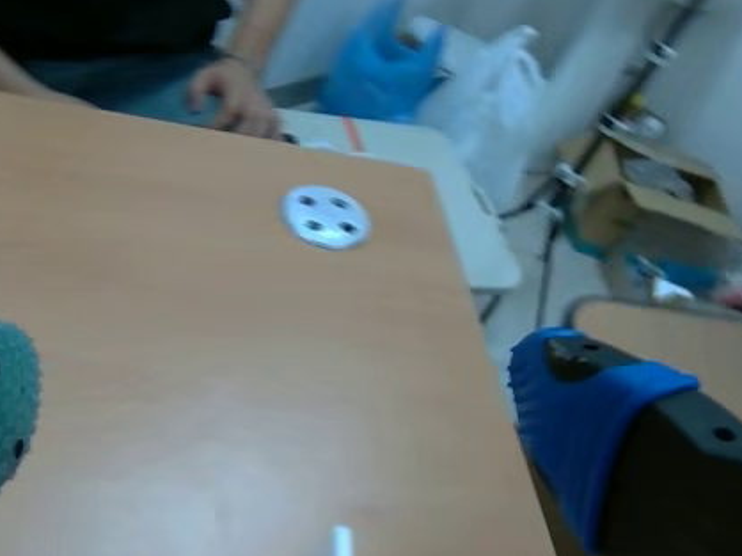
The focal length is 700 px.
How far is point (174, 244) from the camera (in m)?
0.520
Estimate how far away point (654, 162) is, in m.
2.077
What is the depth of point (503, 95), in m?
1.791
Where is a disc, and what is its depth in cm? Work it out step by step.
Pixel: (323, 215)
Opposite edges: (284, 196), (367, 238)
Apparent size = sqrt((367 - 284)^2 + (238 - 196)^2) = 93 px
True size: about 7.9 cm
Depth = focal length * true size / apparent size = 700 * 7.9 / 93 = 59.5 cm
